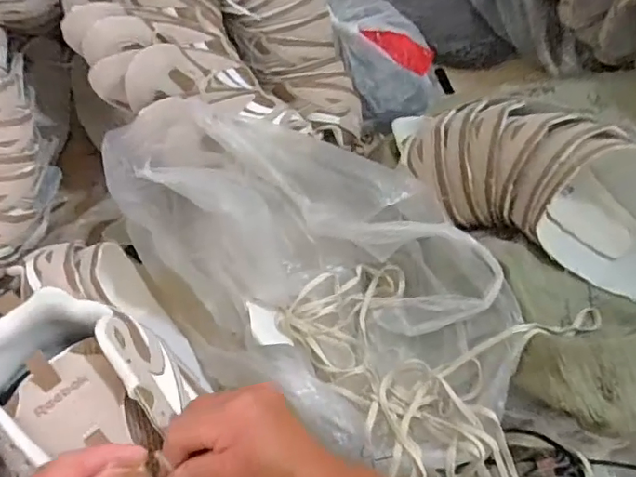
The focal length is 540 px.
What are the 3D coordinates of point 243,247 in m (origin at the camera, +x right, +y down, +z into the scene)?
(-0.085, 0.011, 0.602)

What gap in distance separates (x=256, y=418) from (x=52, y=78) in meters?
0.786

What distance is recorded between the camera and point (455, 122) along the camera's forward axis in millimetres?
707

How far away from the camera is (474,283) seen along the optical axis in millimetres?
685

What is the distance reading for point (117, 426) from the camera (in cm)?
30.1

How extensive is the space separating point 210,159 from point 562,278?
1.517ft

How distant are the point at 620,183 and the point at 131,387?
68.0cm

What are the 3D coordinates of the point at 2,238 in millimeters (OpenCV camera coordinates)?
(-371, 0, 605)

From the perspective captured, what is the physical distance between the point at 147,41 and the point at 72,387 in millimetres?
503

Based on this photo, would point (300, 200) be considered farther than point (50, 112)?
No

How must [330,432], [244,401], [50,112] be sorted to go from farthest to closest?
[50,112] → [330,432] → [244,401]

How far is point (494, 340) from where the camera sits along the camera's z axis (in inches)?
25.65

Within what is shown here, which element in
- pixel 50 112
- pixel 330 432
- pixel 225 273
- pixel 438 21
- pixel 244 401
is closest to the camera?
pixel 244 401

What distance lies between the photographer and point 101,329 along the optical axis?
31.2 centimetres

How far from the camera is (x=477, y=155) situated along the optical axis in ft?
2.279

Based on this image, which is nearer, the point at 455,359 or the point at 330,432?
the point at 330,432

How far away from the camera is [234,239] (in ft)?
1.971

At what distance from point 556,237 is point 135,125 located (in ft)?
1.849

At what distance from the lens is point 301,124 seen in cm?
74.0

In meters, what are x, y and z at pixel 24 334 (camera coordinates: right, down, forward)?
(-0.197, 0.064, 0.345)

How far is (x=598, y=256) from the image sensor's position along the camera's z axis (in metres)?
0.744

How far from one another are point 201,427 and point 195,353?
1.484 ft

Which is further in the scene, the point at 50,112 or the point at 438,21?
the point at 438,21
